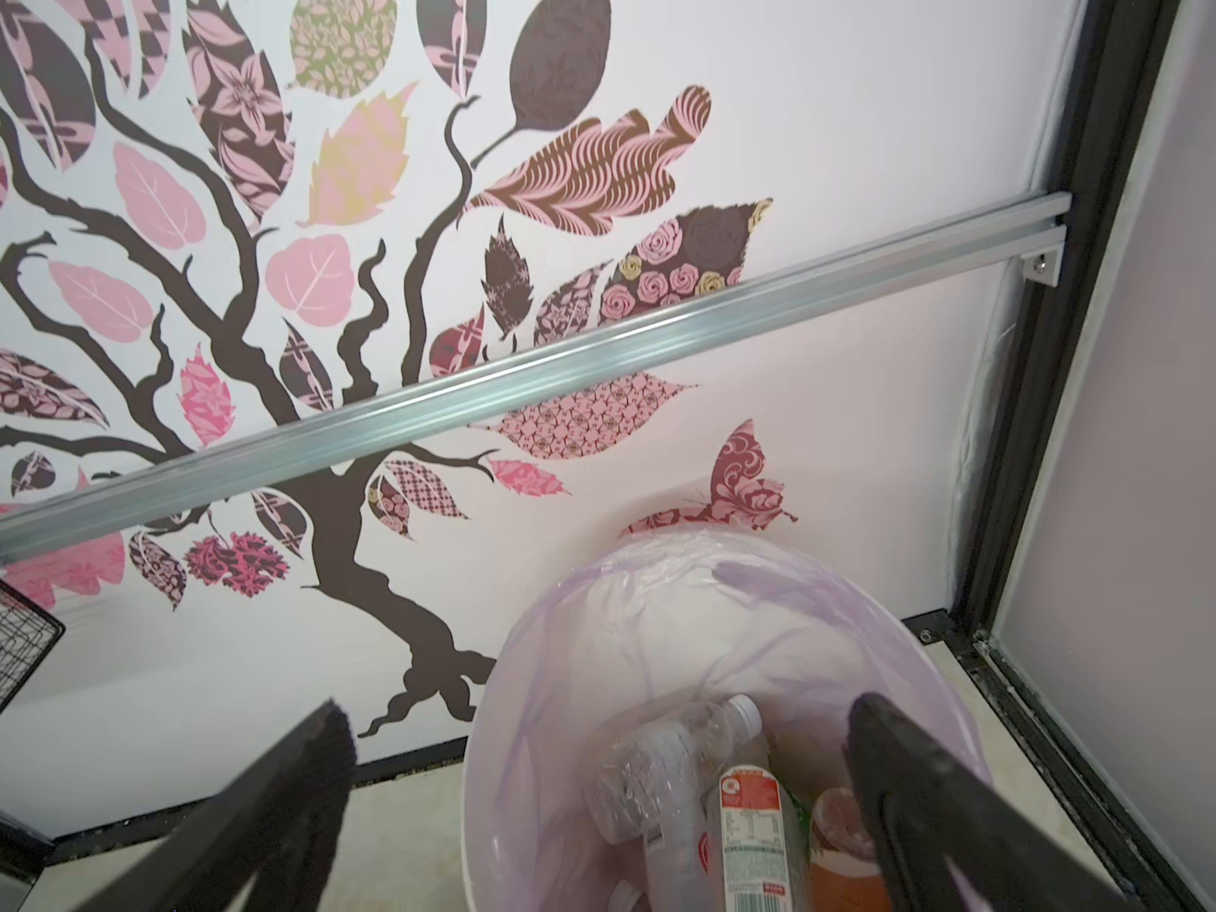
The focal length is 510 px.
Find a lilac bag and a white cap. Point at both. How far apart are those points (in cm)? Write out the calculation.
Lilac bag: at (702, 615), depth ≈ 40.8 cm
White cap: at (737, 701), depth ≈ 43.8 cm
Gap across the image ≈ 8.6 cm
Depth gap = 43.8 - 40.8 = 3.0 cm
Distance = √(gap across the image² + depth gap²) = √(8.6² + 3.0²) = 9.1 cm
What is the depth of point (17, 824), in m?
0.643
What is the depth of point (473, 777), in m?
0.275
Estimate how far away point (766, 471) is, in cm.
50.3
